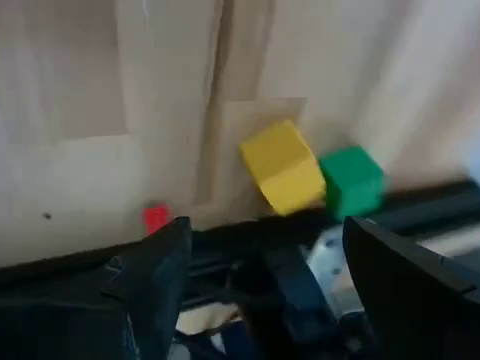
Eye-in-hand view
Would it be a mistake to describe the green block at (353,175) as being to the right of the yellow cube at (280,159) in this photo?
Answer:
no
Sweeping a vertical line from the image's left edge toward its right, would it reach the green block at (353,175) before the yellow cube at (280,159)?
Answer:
no
